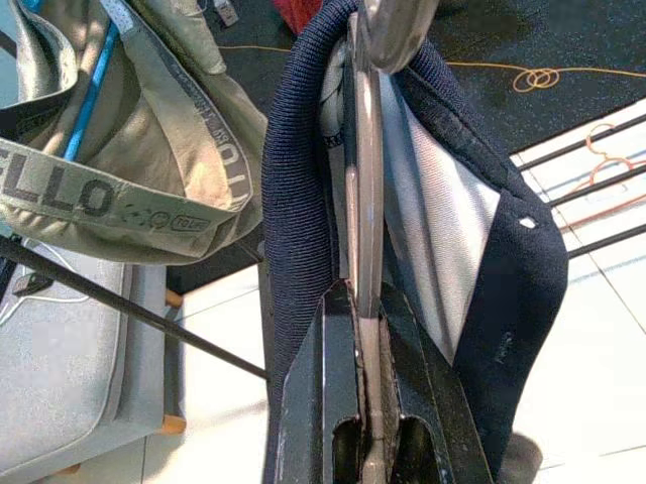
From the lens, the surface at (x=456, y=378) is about 2.9 inches away.
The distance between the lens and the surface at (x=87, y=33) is 10.8 inches.
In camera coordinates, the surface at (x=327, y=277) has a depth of 4.4 inches.
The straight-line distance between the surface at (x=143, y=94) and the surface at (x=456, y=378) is 12.6 inches.
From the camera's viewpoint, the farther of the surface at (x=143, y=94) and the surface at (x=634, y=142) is the surface at (x=634, y=142).
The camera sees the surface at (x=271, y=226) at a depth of 4.4 inches.
